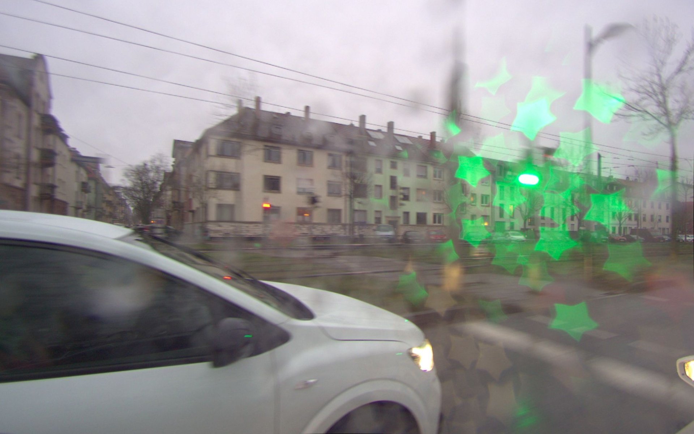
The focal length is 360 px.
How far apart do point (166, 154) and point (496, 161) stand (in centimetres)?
4791

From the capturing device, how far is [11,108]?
29.1m

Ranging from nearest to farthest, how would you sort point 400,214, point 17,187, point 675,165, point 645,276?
point 645,276, point 675,165, point 17,187, point 400,214

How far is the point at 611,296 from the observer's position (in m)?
7.46

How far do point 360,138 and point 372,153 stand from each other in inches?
1452

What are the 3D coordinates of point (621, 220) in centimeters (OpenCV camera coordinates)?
(6011, 23, 7879)

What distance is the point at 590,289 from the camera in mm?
8422

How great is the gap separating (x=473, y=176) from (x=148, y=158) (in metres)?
43.4

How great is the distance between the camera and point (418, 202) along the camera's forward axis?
48758mm

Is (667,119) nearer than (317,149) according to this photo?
Yes

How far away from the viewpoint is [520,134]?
807 cm

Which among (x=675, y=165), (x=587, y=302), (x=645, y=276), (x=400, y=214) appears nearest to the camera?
(x=587, y=302)

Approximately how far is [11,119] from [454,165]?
123ft

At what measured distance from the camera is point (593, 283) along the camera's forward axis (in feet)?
29.1

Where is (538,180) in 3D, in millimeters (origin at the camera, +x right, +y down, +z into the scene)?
(4186, -833, 7880)

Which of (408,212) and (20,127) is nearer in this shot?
(20,127)

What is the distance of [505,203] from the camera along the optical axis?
191 ft

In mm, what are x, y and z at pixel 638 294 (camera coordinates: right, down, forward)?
(6505, 1608, 8000)

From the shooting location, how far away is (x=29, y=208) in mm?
33781

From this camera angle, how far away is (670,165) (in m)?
13.3

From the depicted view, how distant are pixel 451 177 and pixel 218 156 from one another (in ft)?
107

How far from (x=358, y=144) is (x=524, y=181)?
3841 mm

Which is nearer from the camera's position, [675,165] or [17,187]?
[675,165]
